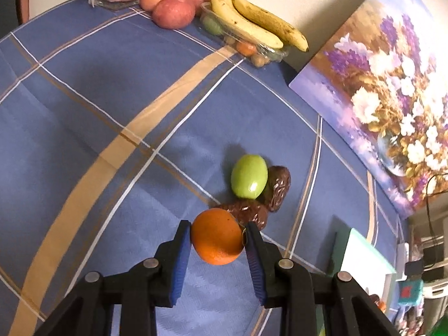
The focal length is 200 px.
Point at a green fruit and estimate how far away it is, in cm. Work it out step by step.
Pixel: (248, 177)
Edge pixels: (249, 154), (249, 198)
Size in the image = 198 - 154 = 44 px
Real size ~ 4.7 cm
Depth = focal length * real size / size in the image = 200 * 4.7 / 44 = 21.4 cm
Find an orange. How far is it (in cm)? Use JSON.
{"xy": [216, 235], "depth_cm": 10.4}
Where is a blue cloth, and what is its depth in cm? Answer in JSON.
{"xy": [117, 73], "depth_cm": 21.6}
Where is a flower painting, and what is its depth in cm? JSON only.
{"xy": [373, 82], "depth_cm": 27.1}
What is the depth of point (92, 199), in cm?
15.9
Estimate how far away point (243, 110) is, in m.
0.274
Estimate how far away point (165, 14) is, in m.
0.254
